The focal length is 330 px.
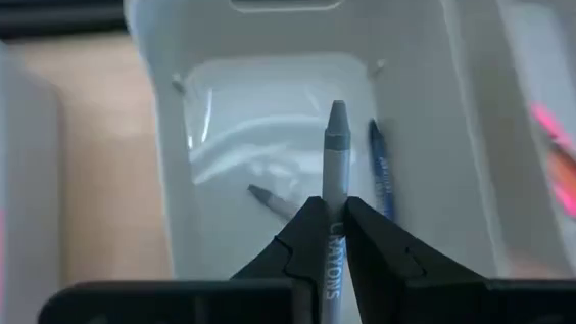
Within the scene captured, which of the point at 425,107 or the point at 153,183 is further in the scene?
the point at 153,183

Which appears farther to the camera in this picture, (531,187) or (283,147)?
(283,147)

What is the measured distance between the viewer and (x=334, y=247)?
0.099 meters

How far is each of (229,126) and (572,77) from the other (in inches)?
10.48

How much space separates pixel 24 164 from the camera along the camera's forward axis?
0.151 meters

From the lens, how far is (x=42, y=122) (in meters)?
0.171

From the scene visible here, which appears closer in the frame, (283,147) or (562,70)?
(283,147)

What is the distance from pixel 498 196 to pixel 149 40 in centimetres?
19.4

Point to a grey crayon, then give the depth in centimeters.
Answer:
[334,158], 9.8 centimeters

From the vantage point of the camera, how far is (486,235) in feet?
0.466

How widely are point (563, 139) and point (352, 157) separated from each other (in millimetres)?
165

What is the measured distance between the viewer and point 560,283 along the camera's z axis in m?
0.034

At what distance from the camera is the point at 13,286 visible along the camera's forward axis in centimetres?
13.9

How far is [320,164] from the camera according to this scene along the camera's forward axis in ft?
0.690

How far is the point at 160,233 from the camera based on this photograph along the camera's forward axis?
0.196 meters

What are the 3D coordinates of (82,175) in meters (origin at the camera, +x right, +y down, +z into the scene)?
(-0.117, 0.007, 0.194)

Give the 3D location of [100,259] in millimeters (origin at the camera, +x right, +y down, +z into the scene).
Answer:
(-105, 54, 190)

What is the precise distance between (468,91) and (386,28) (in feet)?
0.204
